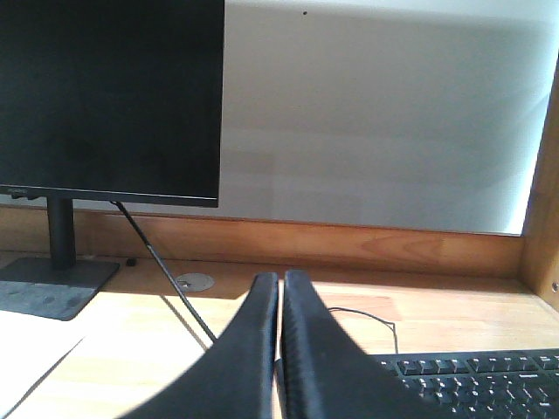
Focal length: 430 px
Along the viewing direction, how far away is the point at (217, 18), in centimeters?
Its depth is about 53.0 cm.
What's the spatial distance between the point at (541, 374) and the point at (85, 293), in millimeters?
Approximately 595 mm.
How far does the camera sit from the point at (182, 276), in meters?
About 0.717 m from the camera.
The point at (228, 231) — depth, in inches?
30.3 in from the camera.
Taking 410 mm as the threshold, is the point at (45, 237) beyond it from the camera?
yes
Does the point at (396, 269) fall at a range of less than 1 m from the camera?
yes
